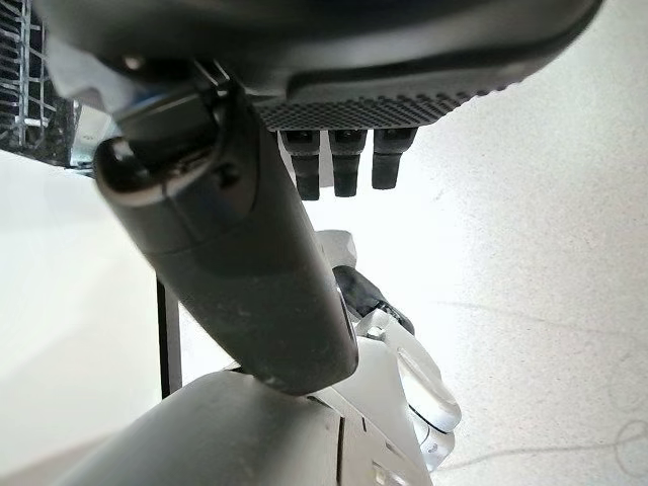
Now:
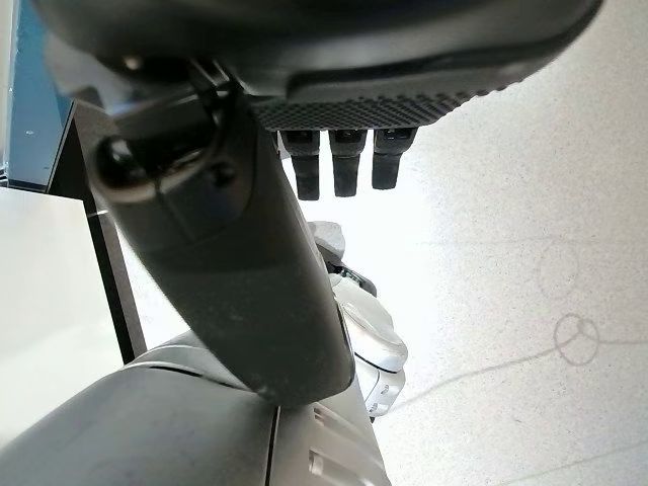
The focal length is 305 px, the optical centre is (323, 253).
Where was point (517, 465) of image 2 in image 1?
out of view
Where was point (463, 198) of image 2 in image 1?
[519, 253]
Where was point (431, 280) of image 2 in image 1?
[472, 333]
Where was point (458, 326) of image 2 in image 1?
[493, 387]
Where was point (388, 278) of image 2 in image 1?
[425, 323]
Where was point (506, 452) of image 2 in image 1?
out of view
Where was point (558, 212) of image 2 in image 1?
[622, 284]
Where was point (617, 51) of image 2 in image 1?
out of view
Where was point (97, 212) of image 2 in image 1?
hidden
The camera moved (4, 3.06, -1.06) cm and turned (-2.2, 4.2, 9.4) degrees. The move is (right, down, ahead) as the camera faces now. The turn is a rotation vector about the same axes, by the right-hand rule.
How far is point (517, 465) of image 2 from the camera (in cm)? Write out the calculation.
In image 1: out of view, so can't triangulate
Depth: about 62.6 cm
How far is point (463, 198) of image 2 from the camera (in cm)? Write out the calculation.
In image 1: (519, 253)
Lens distortion: small
Without the rotation = (519, 253) rotated by (2.2, -4.2, -9.4) degrees = (486, 213)
Disparity in x = 486 - 463 = 23 px
Pixels from centre = 486 - 323 = 163 px
Depth = (focal length * move right - pixels from centre * move ahead) / disparity = (305 * 4 - 163 * (-1.06)) / 23 = (1220 - (-172.78)) / 23 = 1392.78 / 23 = 60.6 cm
